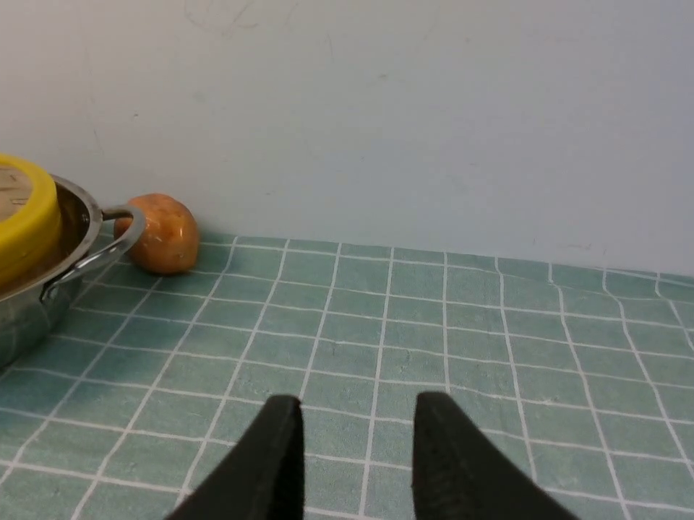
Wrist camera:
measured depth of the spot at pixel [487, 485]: 8 cm
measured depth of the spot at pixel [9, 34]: 55 cm
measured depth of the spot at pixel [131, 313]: 50 cm
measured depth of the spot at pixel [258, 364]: 45 cm
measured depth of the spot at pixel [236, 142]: 58 cm
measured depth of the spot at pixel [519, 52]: 52 cm
